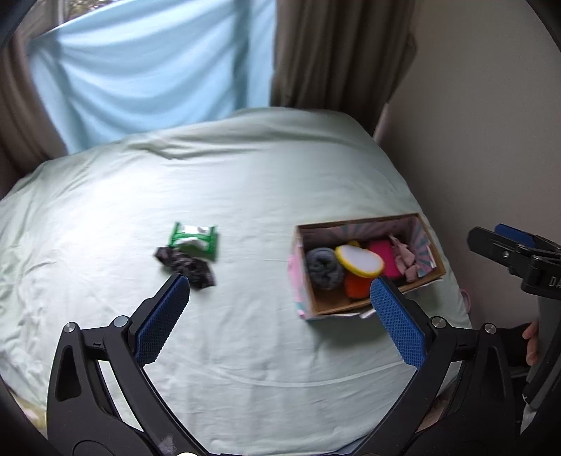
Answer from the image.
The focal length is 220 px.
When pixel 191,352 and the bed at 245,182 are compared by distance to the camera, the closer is pixel 191,352.
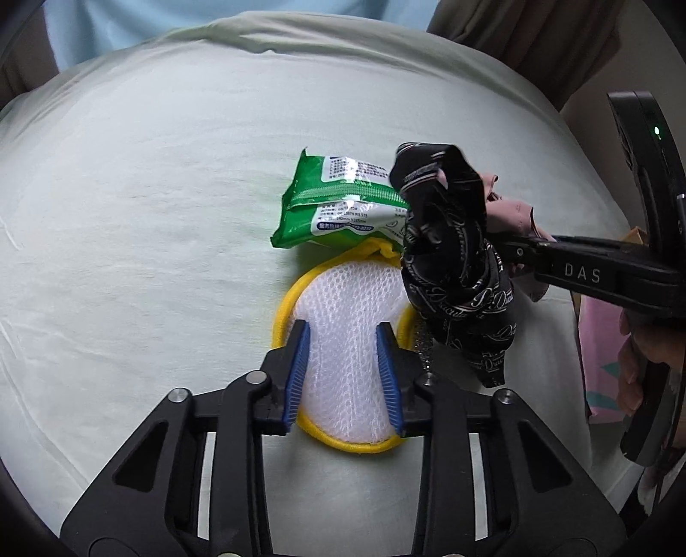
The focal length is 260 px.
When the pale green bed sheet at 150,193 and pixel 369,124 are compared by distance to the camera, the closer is the pale green bed sheet at 150,193.
